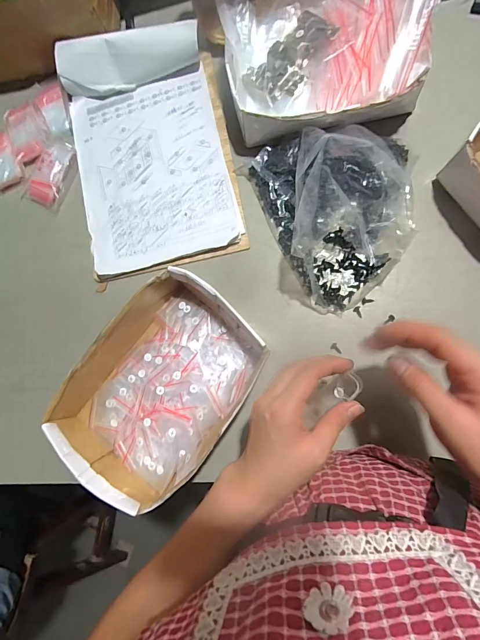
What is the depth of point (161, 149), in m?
0.454
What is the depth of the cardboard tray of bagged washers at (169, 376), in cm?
41.6
